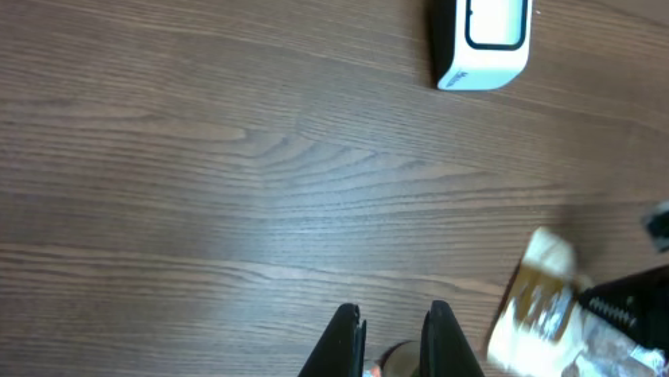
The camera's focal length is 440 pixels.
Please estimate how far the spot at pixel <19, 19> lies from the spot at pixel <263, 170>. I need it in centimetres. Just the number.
24.1
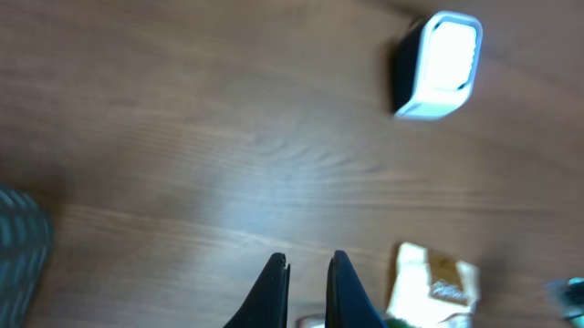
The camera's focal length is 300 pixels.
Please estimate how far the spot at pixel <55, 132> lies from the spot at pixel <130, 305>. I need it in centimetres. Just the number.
20.3
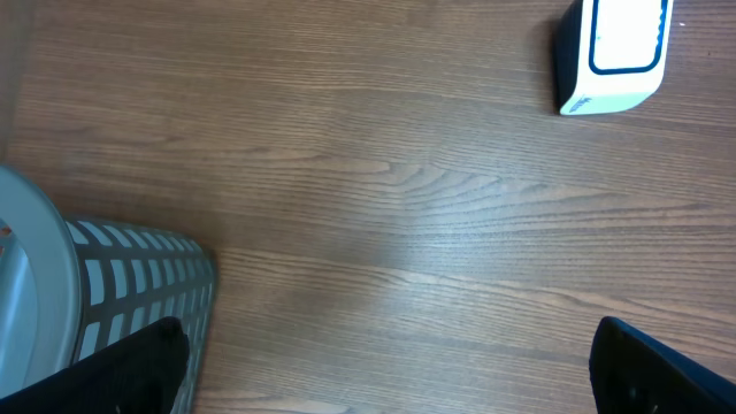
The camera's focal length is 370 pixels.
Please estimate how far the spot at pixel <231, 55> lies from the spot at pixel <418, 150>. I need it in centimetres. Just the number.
25.8
